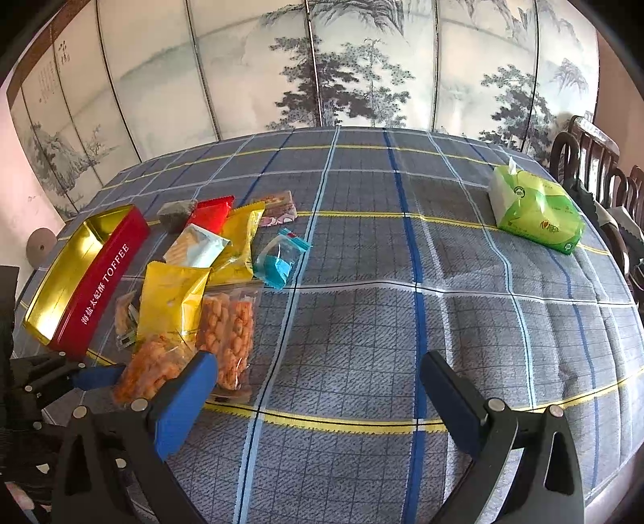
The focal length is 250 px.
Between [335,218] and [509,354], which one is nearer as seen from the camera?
[509,354]

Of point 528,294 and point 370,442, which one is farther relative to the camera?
point 528,294

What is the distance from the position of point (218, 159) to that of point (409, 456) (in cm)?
55.6

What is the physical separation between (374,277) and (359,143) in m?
0.337

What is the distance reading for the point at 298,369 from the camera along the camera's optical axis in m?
0.161

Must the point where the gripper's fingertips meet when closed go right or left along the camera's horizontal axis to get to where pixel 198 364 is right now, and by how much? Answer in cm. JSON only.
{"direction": "left", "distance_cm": 5.0}

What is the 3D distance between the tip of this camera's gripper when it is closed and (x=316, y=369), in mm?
39

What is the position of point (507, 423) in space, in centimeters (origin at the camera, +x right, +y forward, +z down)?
(5.9, 4.9, 4.5)

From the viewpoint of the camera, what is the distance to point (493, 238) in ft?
0.760

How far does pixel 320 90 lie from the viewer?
759 mm

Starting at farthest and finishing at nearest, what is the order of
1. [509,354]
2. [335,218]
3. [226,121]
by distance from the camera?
1. [226,121]
2. [335,218]
3. [509,354]

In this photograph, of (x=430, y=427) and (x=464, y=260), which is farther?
(x=464, y=260)

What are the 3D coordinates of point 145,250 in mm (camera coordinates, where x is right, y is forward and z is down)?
(-236, 279, -38)

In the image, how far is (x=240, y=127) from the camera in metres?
0.926

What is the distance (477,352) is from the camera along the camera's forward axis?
152 millimetres

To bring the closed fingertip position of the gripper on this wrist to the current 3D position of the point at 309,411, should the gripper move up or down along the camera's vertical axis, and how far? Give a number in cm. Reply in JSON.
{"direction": "down", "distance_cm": 4.8}

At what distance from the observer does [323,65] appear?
26.43 inches

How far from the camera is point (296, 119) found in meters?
0.868

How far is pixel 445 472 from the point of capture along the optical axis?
10.5cm

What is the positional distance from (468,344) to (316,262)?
0.496 feet

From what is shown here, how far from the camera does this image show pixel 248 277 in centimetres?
21.1

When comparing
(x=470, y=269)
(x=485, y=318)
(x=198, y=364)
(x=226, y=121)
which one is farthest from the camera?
(x=226, y=121)

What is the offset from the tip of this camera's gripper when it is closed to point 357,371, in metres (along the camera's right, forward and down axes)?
(0.026, 0.029, 0.026)

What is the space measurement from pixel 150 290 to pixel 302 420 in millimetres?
161

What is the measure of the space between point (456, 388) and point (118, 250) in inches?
14.17

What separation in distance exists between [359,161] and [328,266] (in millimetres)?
231

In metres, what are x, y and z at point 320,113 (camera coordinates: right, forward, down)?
(0.015, 0.838, -0.662)
